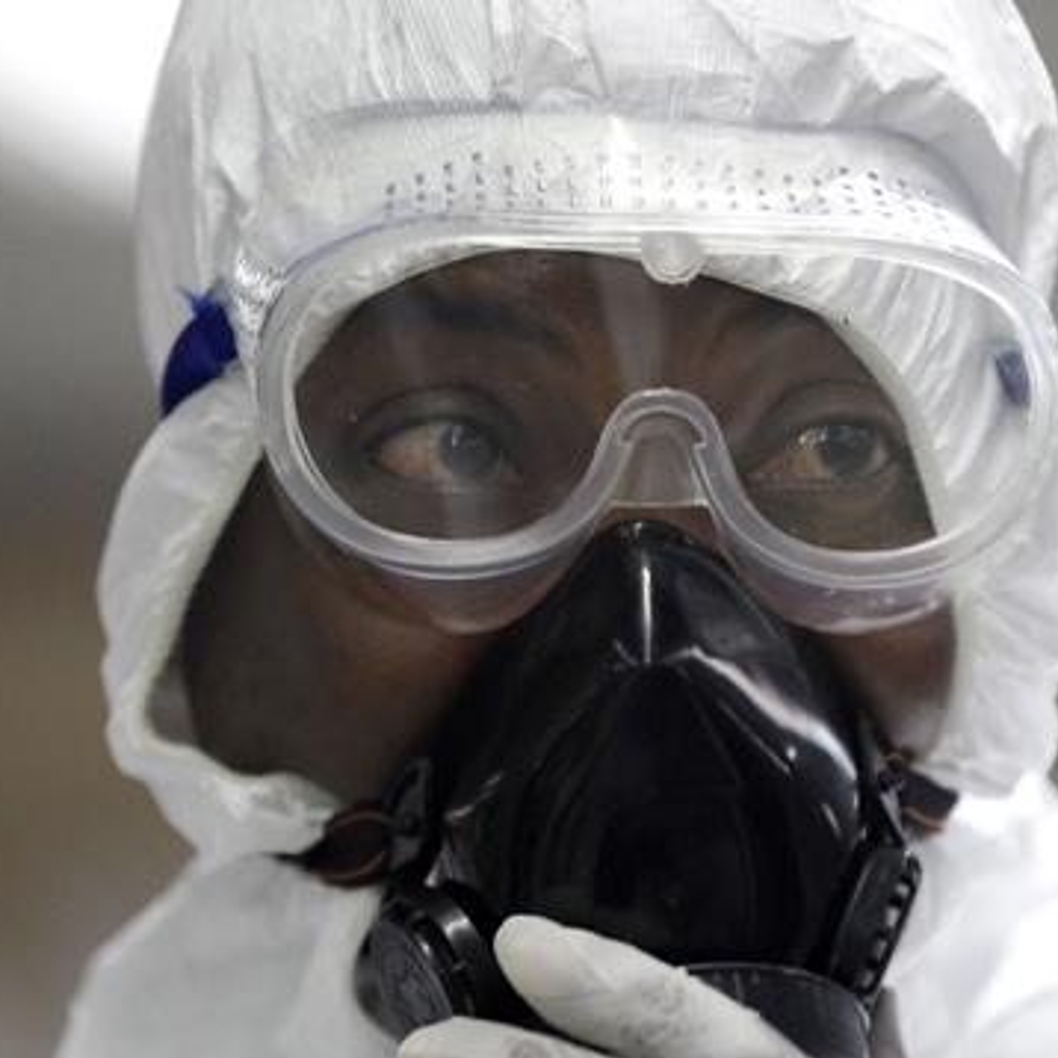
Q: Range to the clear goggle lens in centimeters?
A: approx. 58.8 cm
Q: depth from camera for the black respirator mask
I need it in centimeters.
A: approx. 57.0 cm
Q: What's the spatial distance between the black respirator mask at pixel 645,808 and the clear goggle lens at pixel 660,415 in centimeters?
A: approx. 7.9 cm
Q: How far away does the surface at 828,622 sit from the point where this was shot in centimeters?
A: approx. 61.4 cm
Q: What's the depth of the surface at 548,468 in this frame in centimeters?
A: approx. 60.1 cm
